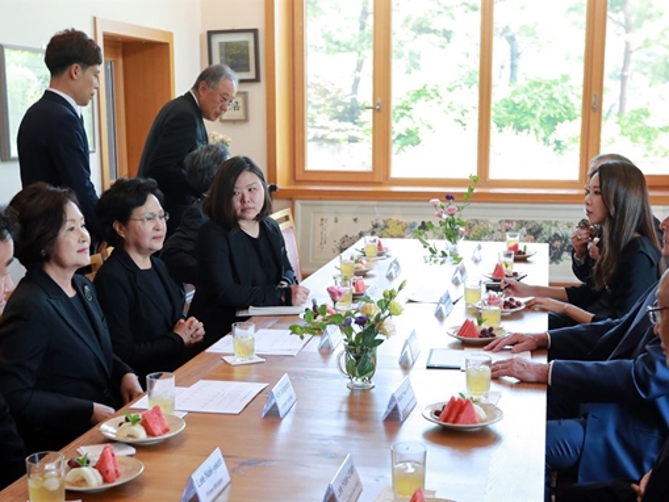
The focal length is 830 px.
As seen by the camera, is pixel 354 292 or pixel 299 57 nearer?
pixel 354 292

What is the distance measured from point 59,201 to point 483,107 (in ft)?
14.9

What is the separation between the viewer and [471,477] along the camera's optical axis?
158 cm

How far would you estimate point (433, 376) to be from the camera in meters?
2.24

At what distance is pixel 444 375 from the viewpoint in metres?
2.25

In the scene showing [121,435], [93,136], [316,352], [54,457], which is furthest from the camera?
[93,136]

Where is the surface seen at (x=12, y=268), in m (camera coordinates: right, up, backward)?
(-1.63, -0.09, -4.18)

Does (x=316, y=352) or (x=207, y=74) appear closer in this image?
(x=316, y=352)

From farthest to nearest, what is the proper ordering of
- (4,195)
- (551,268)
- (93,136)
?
(551,268)
(93,136)
(4,195)

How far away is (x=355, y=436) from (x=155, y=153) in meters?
2.97

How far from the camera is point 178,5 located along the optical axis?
6.12 meters

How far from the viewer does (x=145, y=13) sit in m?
5.62

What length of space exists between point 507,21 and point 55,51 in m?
3.86

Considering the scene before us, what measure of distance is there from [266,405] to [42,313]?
0.73m

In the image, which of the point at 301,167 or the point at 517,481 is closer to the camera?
the point at 517,481

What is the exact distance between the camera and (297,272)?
4.55 m

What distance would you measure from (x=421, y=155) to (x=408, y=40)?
2.97ft

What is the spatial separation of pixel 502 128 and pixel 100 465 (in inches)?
211

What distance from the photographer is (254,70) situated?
6.43 m

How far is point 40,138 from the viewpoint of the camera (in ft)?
11.4

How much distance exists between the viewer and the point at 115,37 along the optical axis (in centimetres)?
548

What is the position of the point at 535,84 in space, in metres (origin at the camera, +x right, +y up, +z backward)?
(1.53, 1.26, -6.32)

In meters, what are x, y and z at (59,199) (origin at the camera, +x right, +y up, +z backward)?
(-0.80, 0.15, -2.41)
